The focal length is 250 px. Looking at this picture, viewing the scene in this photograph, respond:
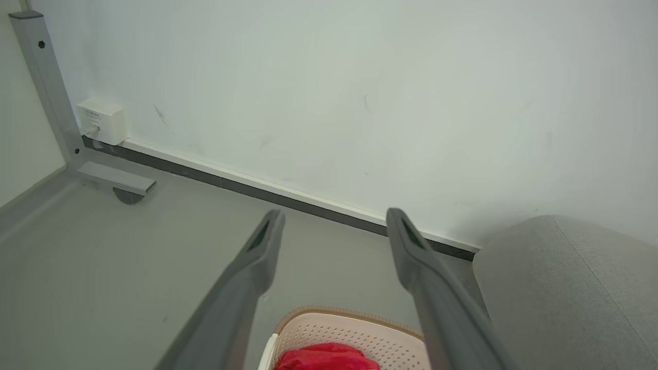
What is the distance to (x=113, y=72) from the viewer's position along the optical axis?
22.65 inches

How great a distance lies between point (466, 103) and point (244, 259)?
60.1cm

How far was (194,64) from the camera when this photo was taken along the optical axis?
54.9cm

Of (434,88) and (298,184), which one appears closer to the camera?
(434,88)

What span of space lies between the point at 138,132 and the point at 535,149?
1.010 m

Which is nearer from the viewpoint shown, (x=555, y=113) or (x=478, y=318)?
(x=478, y=318)

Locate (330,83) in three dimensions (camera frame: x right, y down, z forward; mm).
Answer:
(7, -242, 544)

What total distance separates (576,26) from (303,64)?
0.513 m

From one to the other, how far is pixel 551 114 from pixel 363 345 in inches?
24.57

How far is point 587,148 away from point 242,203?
0.884m

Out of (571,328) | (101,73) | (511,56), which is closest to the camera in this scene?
(571,328)

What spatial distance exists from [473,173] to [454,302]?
2.204 ft

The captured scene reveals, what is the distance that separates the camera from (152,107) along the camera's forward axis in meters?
0.621

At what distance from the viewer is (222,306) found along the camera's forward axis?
66 millimetres

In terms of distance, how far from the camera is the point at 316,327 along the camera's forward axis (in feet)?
1.445

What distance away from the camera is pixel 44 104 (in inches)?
18.02

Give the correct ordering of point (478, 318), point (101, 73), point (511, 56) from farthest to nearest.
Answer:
point (101, 73) → point (511, 56) → point (478, 318)

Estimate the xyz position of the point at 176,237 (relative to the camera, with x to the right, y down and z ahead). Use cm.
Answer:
(-35.9, 9.9, 60.0)

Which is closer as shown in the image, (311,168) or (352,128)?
(352,128)

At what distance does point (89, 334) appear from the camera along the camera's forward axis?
413 millimetres

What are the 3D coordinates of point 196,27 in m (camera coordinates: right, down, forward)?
(-0.264, -0.342, 0.502)

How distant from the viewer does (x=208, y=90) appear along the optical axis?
580 mm

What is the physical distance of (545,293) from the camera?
45.5 cm
